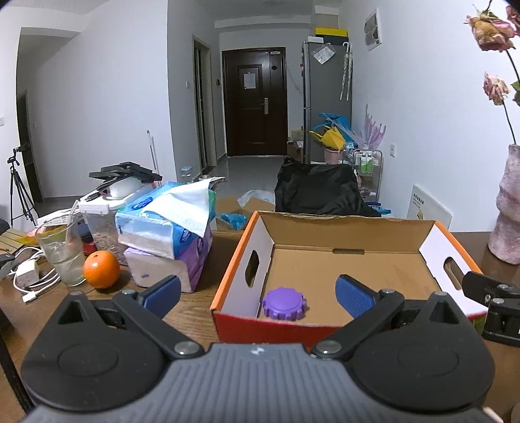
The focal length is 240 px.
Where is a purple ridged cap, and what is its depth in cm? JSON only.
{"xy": [284, 303], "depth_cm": 27.5}
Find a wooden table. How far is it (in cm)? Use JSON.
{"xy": [192, 308], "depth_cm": 29.4}
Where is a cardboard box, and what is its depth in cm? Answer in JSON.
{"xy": [344, 235], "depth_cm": 38.7}
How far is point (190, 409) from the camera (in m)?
0.037
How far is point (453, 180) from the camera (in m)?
0.824
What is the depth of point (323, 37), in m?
2.189
